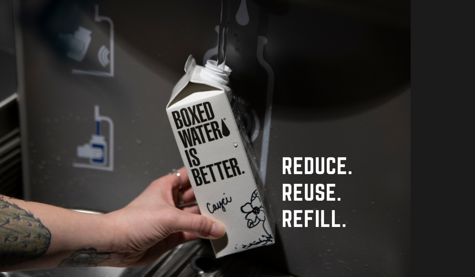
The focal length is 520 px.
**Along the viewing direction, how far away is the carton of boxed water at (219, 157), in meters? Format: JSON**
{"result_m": 0.479}

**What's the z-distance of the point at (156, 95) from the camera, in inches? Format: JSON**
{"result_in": 23.1}

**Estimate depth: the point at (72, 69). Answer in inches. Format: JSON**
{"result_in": 24.0}

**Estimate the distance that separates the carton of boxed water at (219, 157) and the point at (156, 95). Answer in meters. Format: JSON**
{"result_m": 0.147}

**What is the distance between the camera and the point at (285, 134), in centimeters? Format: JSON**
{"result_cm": 54.5}

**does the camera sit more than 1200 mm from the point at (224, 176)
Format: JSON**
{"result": false}

